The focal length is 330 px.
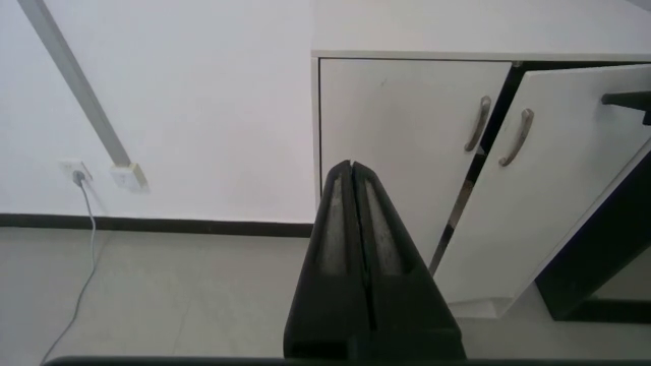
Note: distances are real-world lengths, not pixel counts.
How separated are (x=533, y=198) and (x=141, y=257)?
1.122m

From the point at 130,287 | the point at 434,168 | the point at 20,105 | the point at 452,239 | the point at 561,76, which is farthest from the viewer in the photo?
the point at 130,287

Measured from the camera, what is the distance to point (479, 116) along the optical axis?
478 mm

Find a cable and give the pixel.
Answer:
(93, 236)

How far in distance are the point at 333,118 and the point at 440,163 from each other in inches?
7.85

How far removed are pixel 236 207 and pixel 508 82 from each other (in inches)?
33.20

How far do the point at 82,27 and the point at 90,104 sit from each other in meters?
0.186

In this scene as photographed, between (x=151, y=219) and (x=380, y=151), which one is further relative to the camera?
(x=151, y=219)

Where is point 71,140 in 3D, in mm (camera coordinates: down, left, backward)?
(-128, 685, -900)

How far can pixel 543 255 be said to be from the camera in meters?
0.717

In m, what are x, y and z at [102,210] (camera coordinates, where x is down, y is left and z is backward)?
(0.077, 0.738, -1.106)

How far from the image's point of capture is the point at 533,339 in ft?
3.073

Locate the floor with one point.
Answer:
(183, 295)

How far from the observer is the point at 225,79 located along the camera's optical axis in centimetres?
75.9

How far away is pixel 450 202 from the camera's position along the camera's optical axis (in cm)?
61.8

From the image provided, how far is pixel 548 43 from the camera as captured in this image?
42.4cm

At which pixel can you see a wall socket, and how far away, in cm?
[73,166], 96.8 cm

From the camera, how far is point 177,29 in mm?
685

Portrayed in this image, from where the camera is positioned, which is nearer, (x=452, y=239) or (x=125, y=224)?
(x=452, y=239)

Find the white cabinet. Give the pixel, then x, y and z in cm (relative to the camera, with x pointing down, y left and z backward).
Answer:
[408,41], at (-18.9, -10.8, -42.7)

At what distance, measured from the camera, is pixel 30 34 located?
0.702 metres
